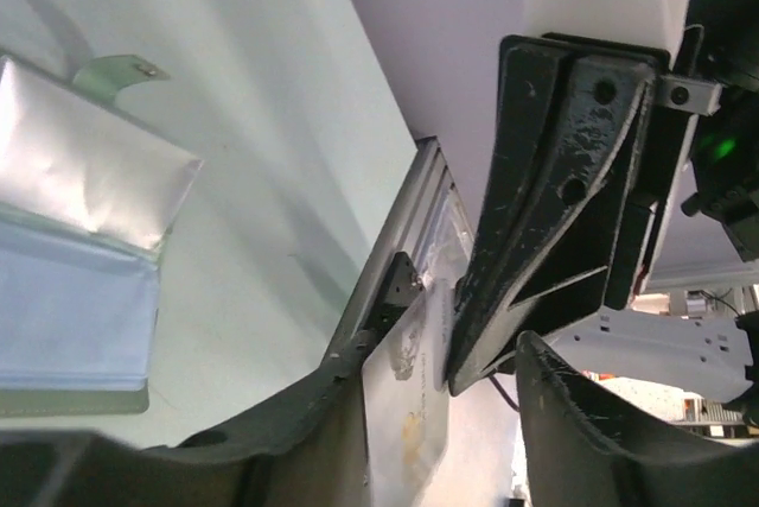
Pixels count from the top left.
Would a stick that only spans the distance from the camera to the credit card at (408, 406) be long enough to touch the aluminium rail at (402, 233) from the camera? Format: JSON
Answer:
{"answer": "no"}
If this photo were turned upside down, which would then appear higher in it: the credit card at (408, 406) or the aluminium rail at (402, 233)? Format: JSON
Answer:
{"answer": "the credit card"}
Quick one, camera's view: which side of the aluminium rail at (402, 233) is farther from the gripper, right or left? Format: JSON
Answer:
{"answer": "left"}
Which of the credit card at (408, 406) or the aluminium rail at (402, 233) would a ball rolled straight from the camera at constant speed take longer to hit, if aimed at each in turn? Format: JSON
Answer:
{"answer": "the aluminium rail"}
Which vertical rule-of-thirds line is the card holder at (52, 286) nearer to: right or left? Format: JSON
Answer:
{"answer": "left"}
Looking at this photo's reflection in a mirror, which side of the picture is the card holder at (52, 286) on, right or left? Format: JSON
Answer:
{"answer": "right"}
